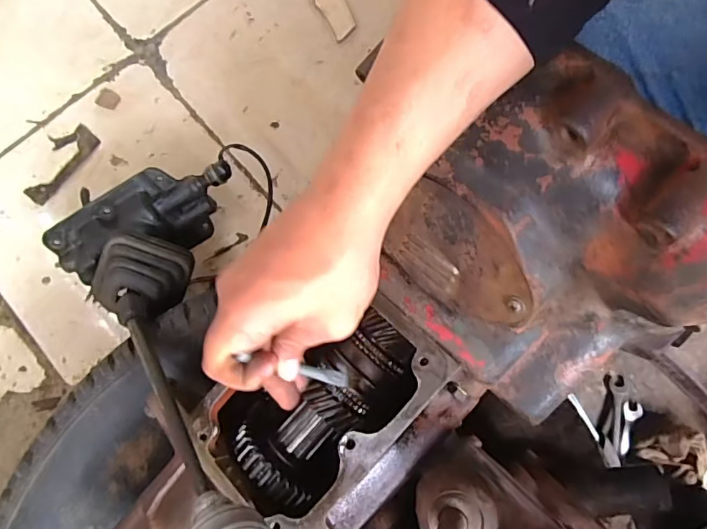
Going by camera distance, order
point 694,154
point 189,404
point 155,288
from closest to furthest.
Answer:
point 694,154 < point 189,404 < point 155,288

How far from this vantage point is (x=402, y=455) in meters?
0.408

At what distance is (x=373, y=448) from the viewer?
0.370 metres

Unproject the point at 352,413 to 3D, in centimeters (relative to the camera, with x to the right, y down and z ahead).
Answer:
(-0.1, 13.0, 42.6)

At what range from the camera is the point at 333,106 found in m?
0.799

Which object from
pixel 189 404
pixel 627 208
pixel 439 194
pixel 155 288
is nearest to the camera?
pixel 627 208

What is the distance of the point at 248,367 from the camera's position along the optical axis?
28.0 centimetres

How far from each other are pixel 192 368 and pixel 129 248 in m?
0.170

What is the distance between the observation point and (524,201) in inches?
12.41

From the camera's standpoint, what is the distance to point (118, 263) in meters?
0.559

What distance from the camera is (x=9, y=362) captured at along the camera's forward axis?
686mm

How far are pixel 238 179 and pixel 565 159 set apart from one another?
565 mm

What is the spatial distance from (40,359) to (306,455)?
478mm

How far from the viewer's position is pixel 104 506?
48.5 cm

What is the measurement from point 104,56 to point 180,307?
20.30 inches

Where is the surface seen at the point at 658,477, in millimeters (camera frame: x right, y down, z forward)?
(291, 204, 465)

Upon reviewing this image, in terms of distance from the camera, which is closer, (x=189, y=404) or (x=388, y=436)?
(x=388, y=436)

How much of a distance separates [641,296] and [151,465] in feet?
1.558

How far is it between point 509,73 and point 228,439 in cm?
36.3

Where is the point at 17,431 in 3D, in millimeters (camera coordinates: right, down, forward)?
(-457, 227, 664)

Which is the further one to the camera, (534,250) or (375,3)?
(375,3)

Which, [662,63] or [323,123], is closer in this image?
[662,63]

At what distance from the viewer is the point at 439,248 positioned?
364mm
